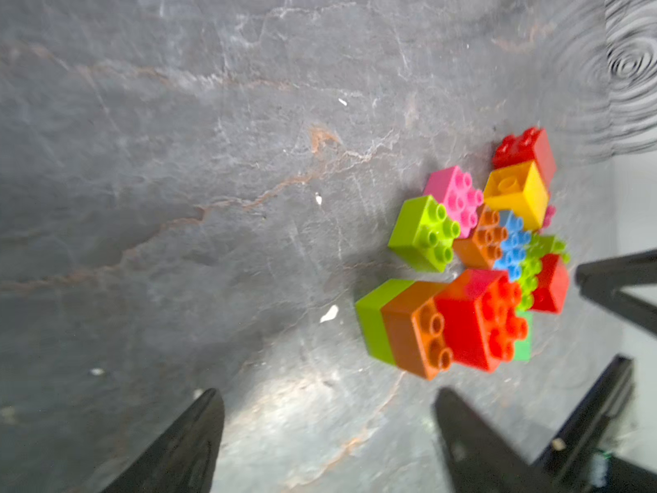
The distance from the camera to pixel x=312, y=120 exceeds that to pixel x=179, y=117 by 1.3 inches.
The lego seen at x=477, y=316 lies at a distance from pixel x=179, y=117 of about 5.4 inches.
Pixel x=261, y=321 and pixel x=218, y=211 sit about 1.8 inches from each other.
Looking through the camera, the lego seen at x=477, y=316 is about 4.4 inches away.
The estimated depth of pixel x=96, y=379 from the camera is 3.5 inches.
From the look of it, pixel x=275, y=468 is 4.7 inches from the camera.
